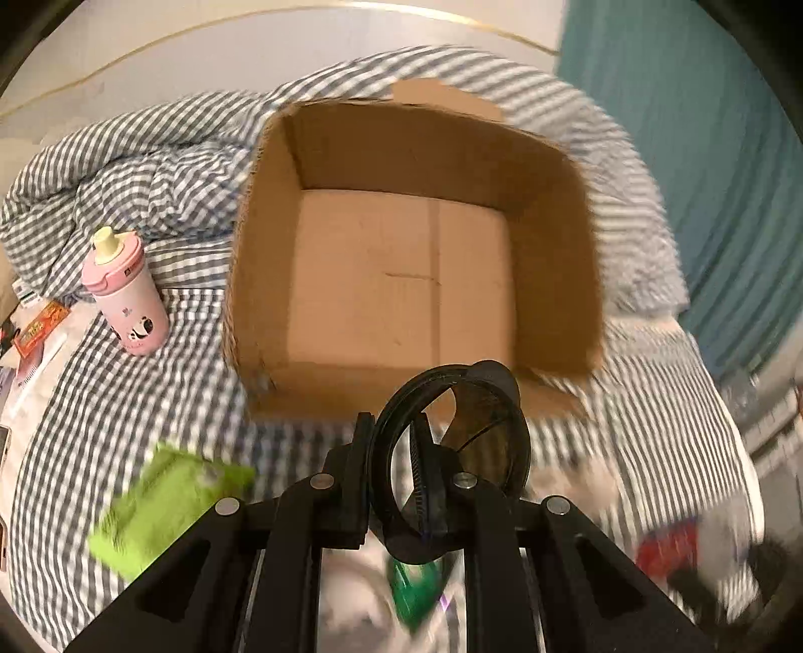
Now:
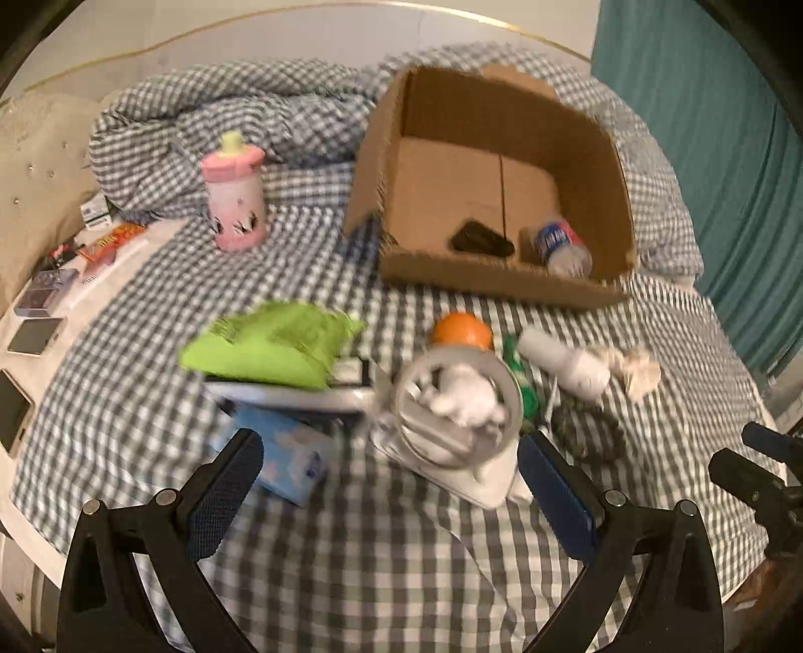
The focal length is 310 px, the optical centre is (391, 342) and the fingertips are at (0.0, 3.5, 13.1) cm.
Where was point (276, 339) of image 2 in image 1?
[148, 550]
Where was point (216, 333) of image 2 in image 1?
[104, 530]
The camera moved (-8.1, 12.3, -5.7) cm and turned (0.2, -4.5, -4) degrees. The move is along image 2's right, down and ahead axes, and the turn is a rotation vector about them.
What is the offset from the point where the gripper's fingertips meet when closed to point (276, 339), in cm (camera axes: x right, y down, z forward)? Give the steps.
Match in image 1: (148, 550)
Lens distortion: too large to triangulate
Depth ≈ 18.3 cm
Right of the camera ≈ -7.1 cm
Down from the camera ≈ -0.2 cm
Offset = (right, down, depth) - fingertips = (-7.1, -0.2, 18.3) - (0.0, 3.5, 13.1) = (-7.1, -3.7, 5.2) cm
Between the fingers? no
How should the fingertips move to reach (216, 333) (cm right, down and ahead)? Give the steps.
Match in image 1: (104, 530)
Lens distortion: too large to triangulate
Depth ≈ 17.9 cm
Right of the camera ≈ -11.5 cm
Down from the camera ≈ -0.6 cm
Offset = (right, down, depth) - fingertips = (-11.5, -0.6, 17.9) - (0.0, 3.5, 13.1) = (-11.5, -4.1, 4.8) cm
Between the fingers? no
